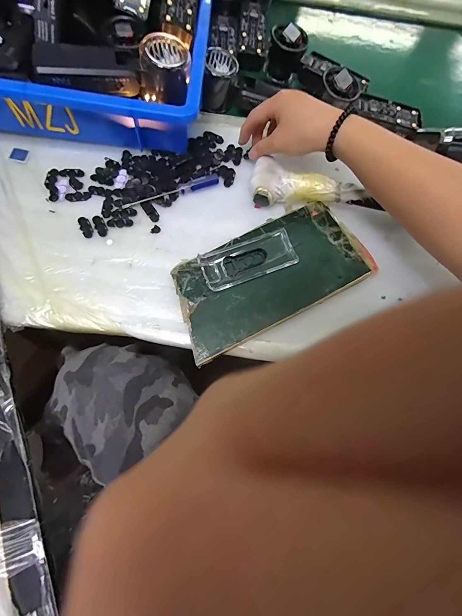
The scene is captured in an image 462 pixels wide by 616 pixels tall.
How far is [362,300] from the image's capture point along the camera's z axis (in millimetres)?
340

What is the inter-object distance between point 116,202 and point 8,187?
0.430 ft

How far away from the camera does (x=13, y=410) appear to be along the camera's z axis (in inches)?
10.68

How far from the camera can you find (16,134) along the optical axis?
14.88 inches

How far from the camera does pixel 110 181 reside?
0.366 meters

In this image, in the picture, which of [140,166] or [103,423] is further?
[140,166]

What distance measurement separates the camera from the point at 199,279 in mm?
311

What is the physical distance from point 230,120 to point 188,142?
0.077 m

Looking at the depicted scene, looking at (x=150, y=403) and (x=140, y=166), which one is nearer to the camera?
(x=150, y=403)

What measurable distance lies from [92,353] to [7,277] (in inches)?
4.86

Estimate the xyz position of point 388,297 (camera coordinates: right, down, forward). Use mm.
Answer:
(190, -12, 343)

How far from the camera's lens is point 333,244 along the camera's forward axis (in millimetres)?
336

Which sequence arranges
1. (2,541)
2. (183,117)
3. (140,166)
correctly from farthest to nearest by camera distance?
(140,166), (183,117), (2,541)

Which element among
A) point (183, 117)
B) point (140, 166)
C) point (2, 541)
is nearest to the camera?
point (2, 541)

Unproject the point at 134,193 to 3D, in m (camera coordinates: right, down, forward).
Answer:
(-0.122, -0.144, 0.359)

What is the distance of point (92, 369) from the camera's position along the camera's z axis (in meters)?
0.306

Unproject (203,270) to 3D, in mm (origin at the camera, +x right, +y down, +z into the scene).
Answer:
(-29, -40, 305)

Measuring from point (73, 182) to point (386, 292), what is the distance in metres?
0.412

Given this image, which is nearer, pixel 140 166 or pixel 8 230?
pixel 8 230

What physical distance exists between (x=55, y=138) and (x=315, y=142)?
13.14 inches

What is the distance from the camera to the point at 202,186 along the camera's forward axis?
1.200ft

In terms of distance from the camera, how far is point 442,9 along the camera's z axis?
1.819ft

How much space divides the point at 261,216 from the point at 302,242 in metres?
0.064
